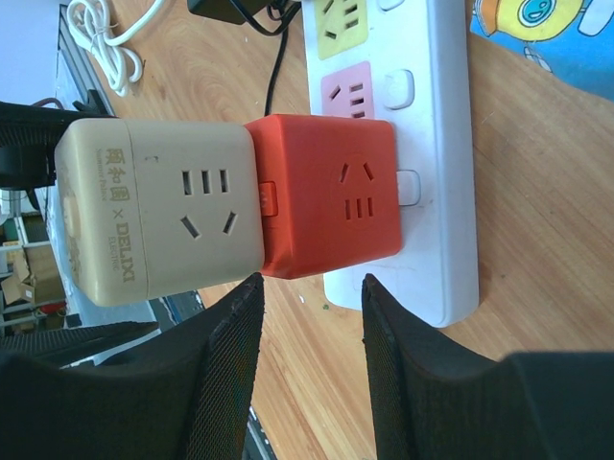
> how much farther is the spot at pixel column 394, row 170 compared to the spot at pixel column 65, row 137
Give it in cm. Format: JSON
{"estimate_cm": 4.9}
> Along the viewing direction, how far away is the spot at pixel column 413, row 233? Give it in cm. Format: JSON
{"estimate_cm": 17.6}
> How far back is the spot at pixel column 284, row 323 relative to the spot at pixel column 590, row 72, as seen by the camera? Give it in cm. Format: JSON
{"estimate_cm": 18.9}
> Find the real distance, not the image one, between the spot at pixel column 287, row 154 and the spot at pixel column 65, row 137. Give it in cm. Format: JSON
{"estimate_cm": 6.7}
